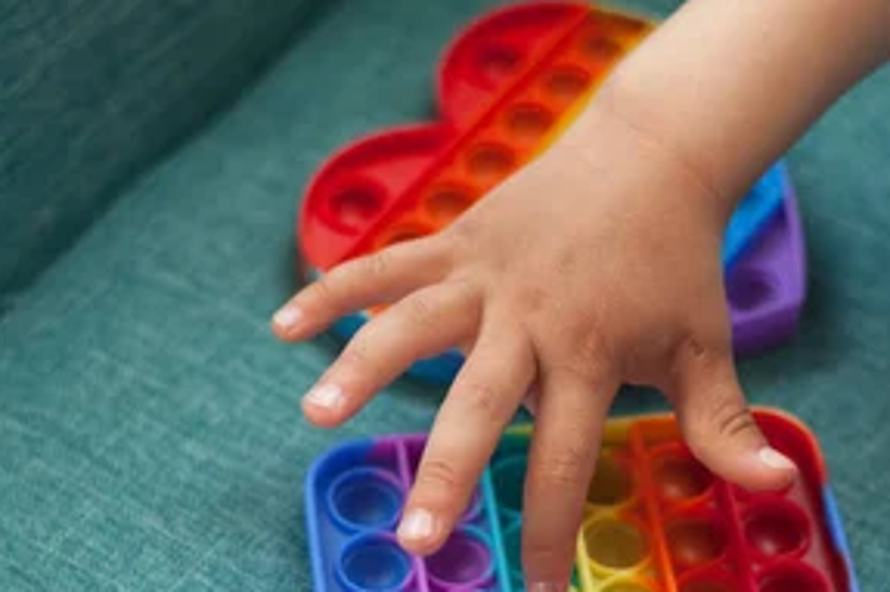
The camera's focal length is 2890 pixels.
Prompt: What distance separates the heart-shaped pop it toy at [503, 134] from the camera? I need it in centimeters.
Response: 71.1 cm

